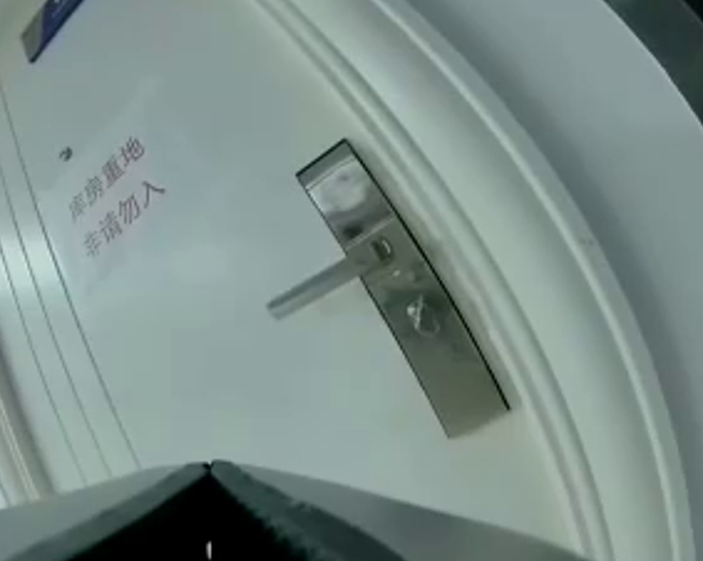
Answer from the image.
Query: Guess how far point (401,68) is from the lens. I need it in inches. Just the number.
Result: 14
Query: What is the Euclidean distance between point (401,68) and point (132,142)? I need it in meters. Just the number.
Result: 0.40
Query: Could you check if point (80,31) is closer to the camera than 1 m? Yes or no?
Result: Yes.
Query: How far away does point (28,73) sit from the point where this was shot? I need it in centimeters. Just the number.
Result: 54
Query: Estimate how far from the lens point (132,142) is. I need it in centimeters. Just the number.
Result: 48
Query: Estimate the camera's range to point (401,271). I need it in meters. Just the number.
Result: 0.41
